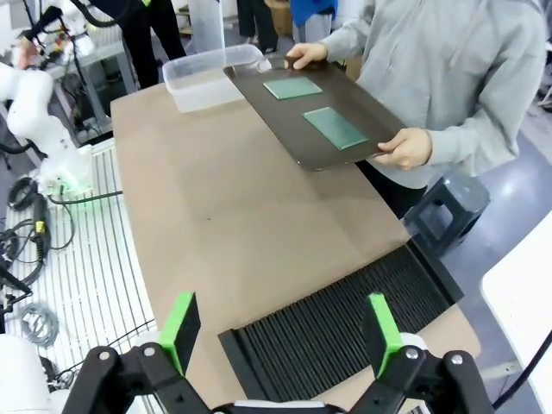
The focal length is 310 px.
The tray @ (302, 139) sits 555 millimeters from the camera.
The actual distance between the tray @ (302, 139) and the rack @ (345, 320) is close to 353 millimeters.
Point (454, 335) lies at roughly 554 millimeters from the camera.
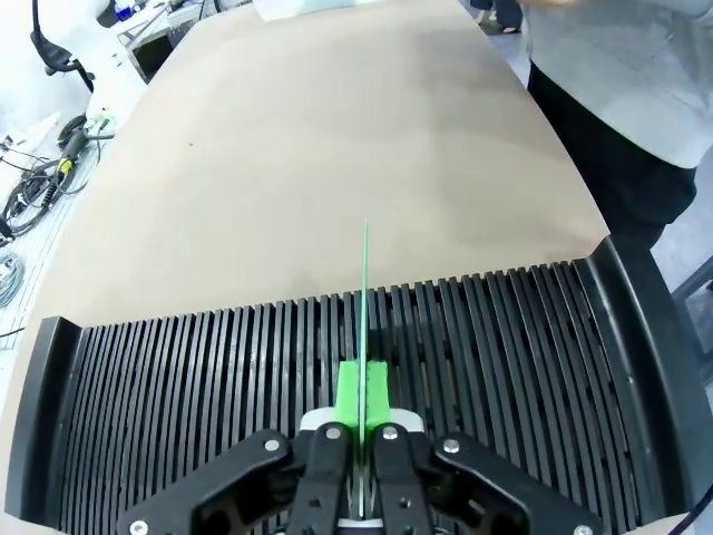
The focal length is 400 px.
Point (89, 416) sits 245 millimeters from the camera.
The actual distance between point (89, 416) and point (401, 44) is close to 582 millimeters.
Point (373, 194) lies at roughly 343 millimeters from the camera.
